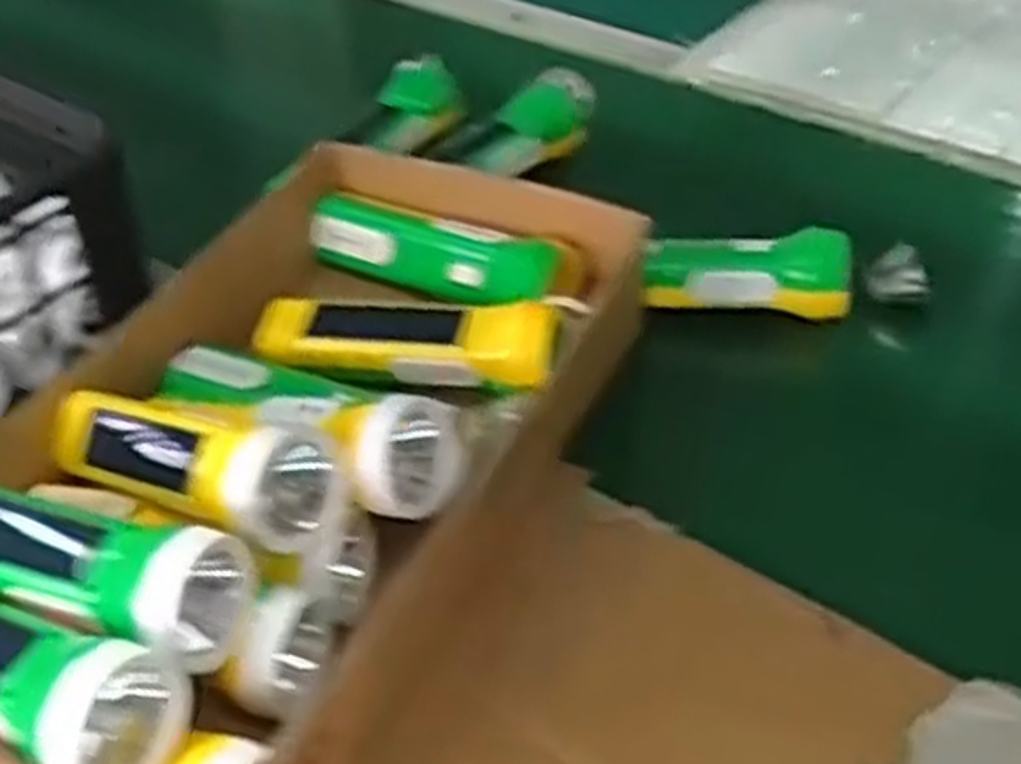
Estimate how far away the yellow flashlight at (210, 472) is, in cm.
55.5
